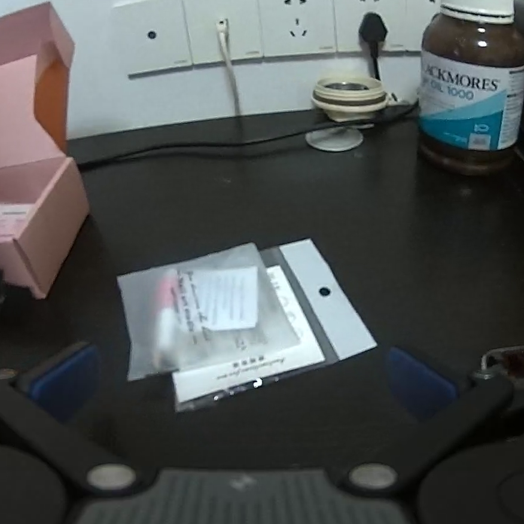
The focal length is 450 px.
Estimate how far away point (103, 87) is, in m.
0.526
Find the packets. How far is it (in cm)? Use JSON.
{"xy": [231, 313], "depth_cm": 26.7}
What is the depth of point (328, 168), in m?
0.402
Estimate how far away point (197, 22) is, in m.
0.469
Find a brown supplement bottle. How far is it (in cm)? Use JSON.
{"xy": [471, 80], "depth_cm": 30.4}
